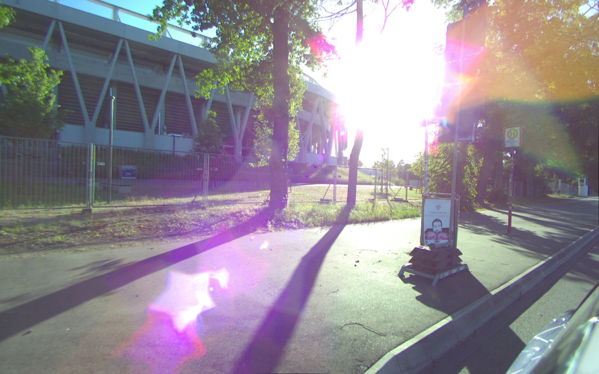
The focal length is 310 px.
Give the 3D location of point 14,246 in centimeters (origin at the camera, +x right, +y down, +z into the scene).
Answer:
(-473, 102, 522)

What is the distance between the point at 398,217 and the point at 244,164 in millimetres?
46374

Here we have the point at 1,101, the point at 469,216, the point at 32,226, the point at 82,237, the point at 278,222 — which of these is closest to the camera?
the point at 82,237

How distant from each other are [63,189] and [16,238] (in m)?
12.6

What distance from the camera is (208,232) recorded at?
7112 millimetres

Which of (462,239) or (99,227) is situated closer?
(99,227)

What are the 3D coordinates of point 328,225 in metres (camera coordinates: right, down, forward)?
(0.97, 1.18, 8.93)

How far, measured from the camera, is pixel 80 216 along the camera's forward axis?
7.74 m

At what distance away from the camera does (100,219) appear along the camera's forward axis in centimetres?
743

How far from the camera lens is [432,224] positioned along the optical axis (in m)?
5.73

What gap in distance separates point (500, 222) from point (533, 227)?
98 centimetres

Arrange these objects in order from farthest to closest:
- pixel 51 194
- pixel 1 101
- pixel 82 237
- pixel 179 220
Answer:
pixel 1 101, pixel 51 194, pixel 179 220, pixel 82 237

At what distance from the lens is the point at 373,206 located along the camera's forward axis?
1291 cm

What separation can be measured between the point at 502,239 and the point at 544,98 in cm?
1293

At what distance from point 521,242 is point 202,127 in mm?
20507

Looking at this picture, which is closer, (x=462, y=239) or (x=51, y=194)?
(x=462, y=239)

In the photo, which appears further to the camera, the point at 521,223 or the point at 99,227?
the point at 521,223

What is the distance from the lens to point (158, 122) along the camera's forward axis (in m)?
58.1

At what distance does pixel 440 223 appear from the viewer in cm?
573

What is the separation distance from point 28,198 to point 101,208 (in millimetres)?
3650

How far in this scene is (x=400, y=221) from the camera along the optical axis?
34.4 feet

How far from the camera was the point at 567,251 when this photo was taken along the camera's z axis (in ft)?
22.3

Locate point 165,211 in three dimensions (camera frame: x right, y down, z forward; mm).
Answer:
(-4034, 835, 9587)
